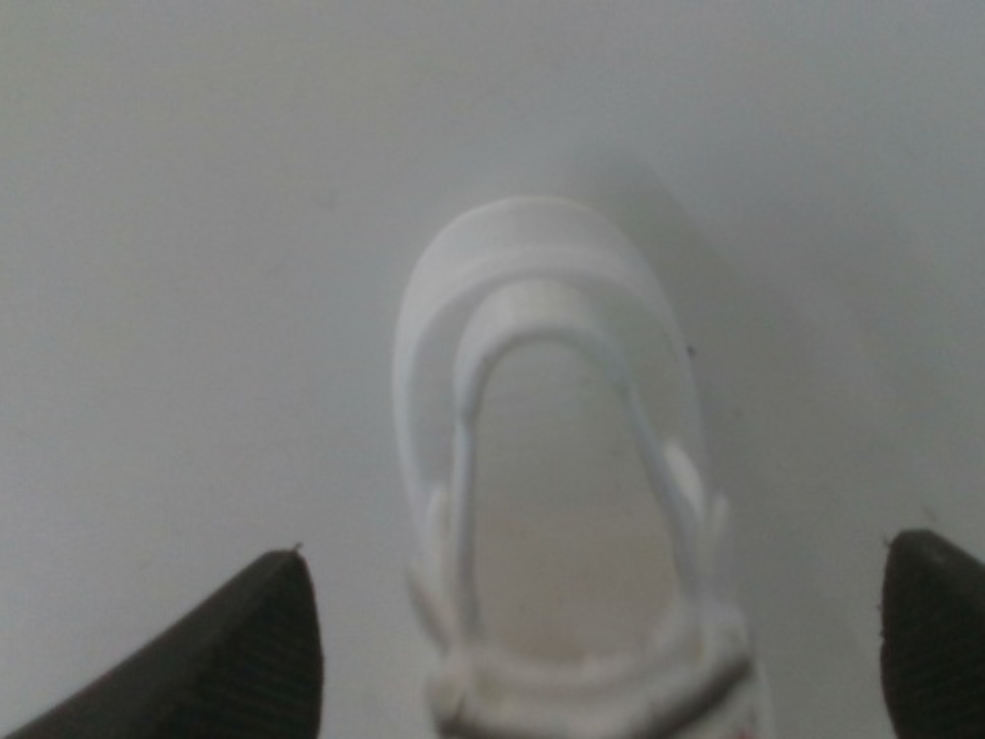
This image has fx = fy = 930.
Query: Distance between end-effector fingertips and the shoe at (x=563, y=473)?
Result: 4 cm
